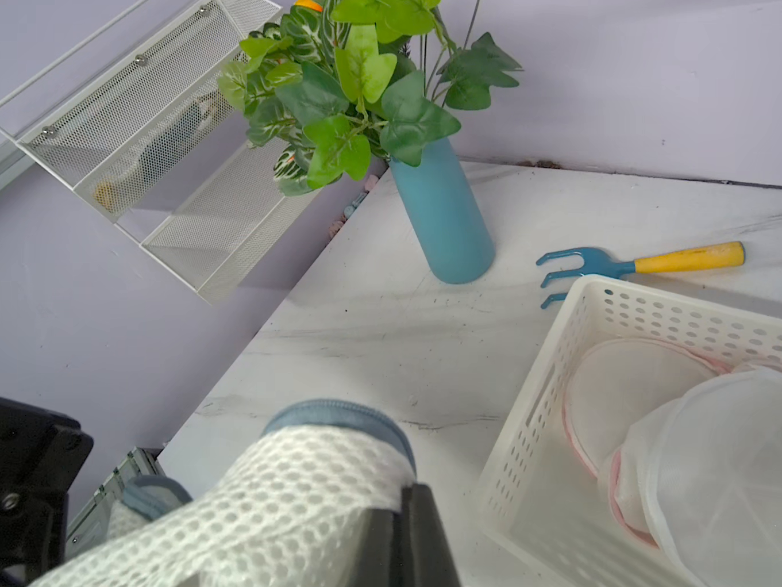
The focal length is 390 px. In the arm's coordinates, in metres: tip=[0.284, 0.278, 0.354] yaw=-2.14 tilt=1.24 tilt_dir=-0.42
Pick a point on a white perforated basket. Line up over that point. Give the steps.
White perforated basket: pixel (566, 543)
Where the gripper would land: (400, 507)
Offset right in the picture ≈ 0.020 m
Offset up in the picture ≈ 0.054 m, after correcting for the viewing angle (in raw pixels, the point is below the landing spot)
Picture right, in the arm's axes = (cos(yaw), sin(yaw)) = (cos(-2.14), sin(-2.14)) = (-0.539, -0.842)
Picture up, in the arm's axes = (-sin(yaw), cos(yaw)) = (0.842, -0.539)
Move = offset right × picture right + offset up × picture up = 0.020 × (-0.539, -0.842) + 0.054 × (0.842, -0.539) = (0.035, -0.046) m
Target = tip + move = (0.284, 0.278) + (0.035, -0.046) = (0.319, 0.232) m
Distance to move = √(0.035² + (-0.046)²) = 0.058 m
Lined up before moving (within 0.02 m)? 0.058 ≥ 0.02, so no
